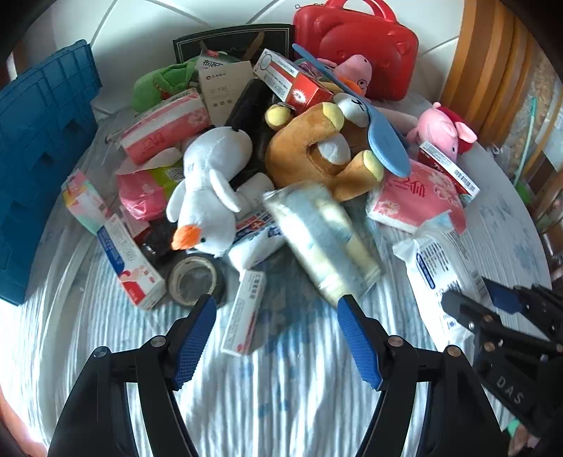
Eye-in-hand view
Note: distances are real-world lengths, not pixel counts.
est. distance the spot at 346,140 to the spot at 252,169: 11.0 cm
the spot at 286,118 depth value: 18.2 cm
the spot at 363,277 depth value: 16.2 cm
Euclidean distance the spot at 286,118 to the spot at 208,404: 26.9 cm
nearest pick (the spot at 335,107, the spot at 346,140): the spot at 335,107
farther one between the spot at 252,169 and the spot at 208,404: the spot at 252,169
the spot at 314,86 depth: 16.9 cm
